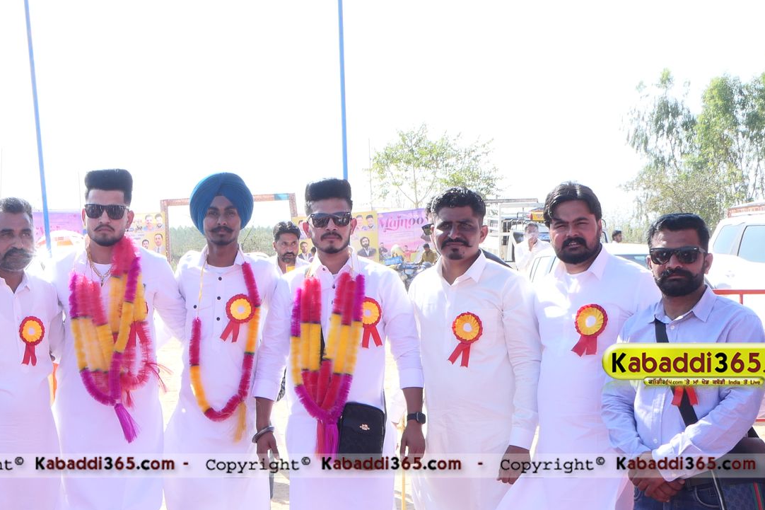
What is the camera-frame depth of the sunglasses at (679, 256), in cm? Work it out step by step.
Opposite edges: (648, 255), (707, 255)
Real span across the line of sight ≈ 16.3 cm
Span in the image = 707 - 648 = 59 px
Focal length ≈ 1240 px
Distance = focal length * real span / span in the image = 1240 * 16.3 / 59 = 342.6 cm
